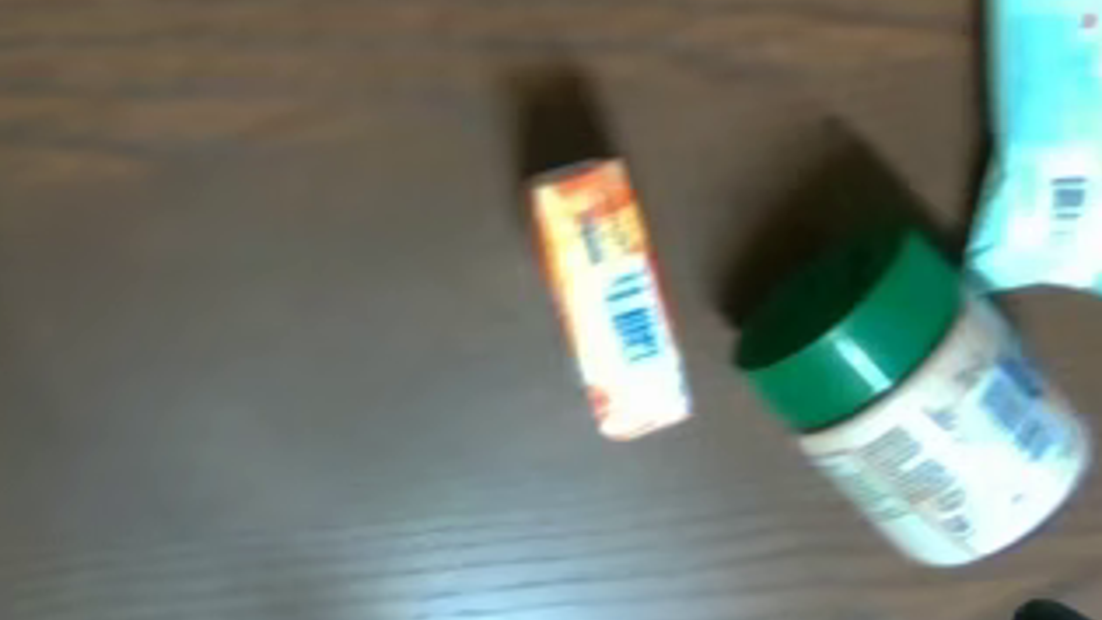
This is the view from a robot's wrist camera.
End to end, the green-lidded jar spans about 0.09 metres.
